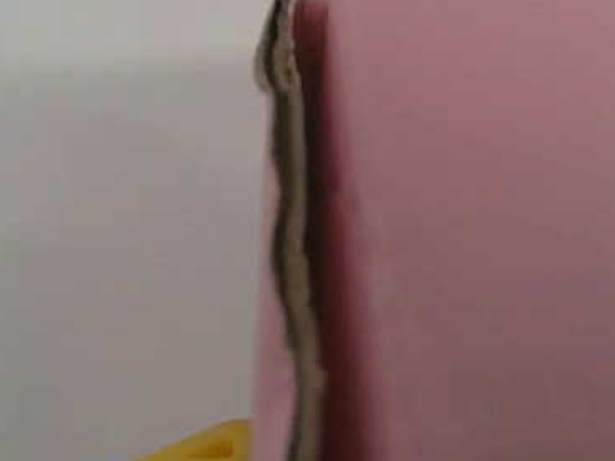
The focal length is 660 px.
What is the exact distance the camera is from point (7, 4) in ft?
0.757

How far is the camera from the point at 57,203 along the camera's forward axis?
20.2 cm

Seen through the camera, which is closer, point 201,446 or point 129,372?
point 201,446

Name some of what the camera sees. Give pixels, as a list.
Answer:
- doubled pink card wall (532,247)

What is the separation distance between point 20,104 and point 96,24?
4.7cm

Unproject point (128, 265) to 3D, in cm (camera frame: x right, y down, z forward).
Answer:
(-5.6, 1.1, 20.1)

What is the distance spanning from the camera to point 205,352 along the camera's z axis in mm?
197

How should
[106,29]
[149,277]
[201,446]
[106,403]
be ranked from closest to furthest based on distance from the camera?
[201,446] < [106,403] < [149,277] < [106,29]

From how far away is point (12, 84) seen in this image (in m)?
0.216

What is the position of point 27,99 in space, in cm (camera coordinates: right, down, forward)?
(-9.5, -4.4, 21.6)

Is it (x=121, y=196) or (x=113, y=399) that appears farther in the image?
(x=121, y=196)

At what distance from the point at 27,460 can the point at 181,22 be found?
0.168 meters

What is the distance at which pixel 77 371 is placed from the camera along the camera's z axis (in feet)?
0.596

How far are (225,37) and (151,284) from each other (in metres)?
0.111

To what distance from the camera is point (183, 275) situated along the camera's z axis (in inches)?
8.10

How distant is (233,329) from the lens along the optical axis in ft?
0.667

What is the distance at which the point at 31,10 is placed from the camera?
0.233 m
